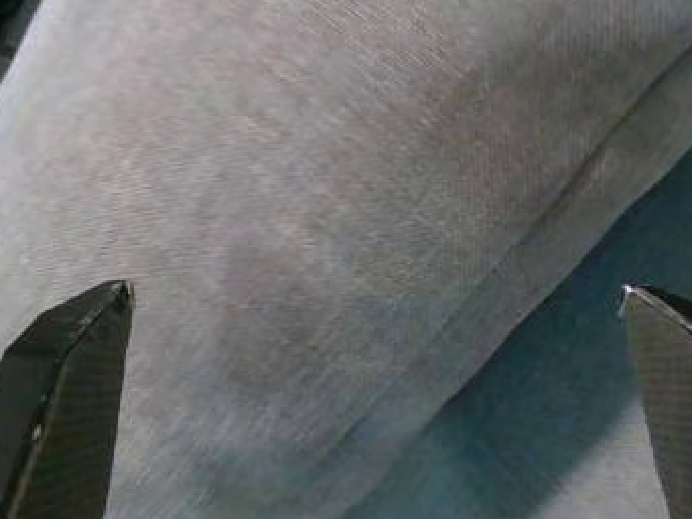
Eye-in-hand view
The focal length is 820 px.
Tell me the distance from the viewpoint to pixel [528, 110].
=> approx. 6.0 inches
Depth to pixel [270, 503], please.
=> approx. 7.4 inches
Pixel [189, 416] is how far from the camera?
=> approx. 6.5 inches
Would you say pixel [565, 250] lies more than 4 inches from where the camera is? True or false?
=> true
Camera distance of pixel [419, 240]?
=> approx. 6.2 inches
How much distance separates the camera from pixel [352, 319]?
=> approx. 6.4 inches
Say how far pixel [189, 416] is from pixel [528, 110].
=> approx. 3.5 inches
